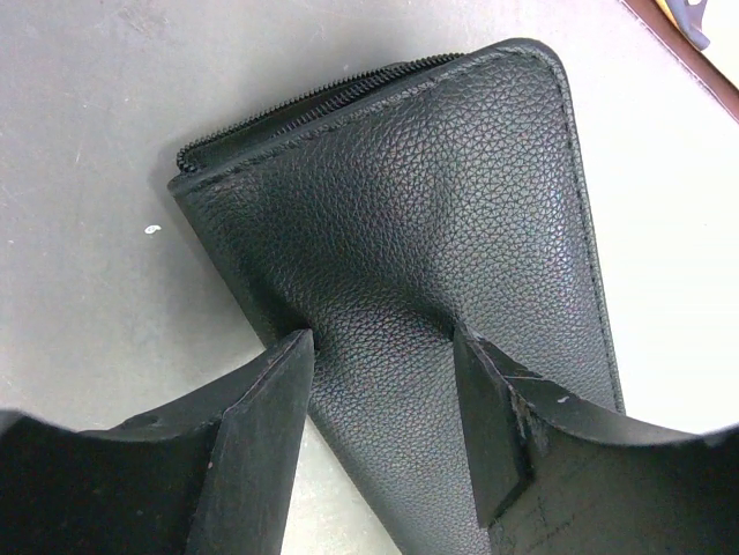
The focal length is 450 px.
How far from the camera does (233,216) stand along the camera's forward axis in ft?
0.400

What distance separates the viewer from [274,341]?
0.455ft

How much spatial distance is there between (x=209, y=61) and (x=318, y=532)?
0.171 m

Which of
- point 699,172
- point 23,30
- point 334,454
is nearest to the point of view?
point 23,30

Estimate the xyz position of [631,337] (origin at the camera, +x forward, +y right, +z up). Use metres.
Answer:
(0.286, 0.163, -0.037)

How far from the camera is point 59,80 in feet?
0.345

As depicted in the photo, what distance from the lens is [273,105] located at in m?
0.134

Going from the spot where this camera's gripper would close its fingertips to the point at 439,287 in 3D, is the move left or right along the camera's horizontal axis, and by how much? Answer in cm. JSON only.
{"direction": "right", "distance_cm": 1.9}

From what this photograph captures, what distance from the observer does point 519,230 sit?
14.2 centimetres

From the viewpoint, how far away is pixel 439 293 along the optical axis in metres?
0.142

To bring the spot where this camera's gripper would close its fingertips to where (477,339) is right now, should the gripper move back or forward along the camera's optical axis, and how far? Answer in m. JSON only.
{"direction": "back", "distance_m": 0.021}

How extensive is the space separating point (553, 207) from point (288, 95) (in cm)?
9.0

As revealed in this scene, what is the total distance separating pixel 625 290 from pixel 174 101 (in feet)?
0.847

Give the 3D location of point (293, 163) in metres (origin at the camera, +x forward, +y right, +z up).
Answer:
(0.121, -0.022, 0.031)

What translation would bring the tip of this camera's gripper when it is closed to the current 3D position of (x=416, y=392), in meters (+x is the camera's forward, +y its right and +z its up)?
(0.005, 0.013, -0.020)

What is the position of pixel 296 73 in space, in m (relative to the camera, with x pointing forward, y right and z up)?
(0.135, -0.024, 0.062)

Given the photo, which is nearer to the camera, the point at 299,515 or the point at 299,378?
the point at 299,378

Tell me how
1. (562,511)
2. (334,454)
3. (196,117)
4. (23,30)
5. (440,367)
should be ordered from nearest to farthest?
1. (562,511)
2. (23,30)
3. (196,117)
4. (440,367)
5. (334,454)

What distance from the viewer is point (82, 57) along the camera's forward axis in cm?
10.7

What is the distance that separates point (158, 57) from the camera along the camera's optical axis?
0.378 ft

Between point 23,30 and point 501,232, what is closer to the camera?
point 23,30

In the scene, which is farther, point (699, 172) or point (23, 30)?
point (699, 172)

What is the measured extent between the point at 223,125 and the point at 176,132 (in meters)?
0.013

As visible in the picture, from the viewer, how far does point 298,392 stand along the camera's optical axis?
0.435ft

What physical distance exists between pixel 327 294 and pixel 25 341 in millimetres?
78

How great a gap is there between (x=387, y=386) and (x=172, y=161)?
9.4 cm

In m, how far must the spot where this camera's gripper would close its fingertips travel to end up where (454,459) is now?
0.060
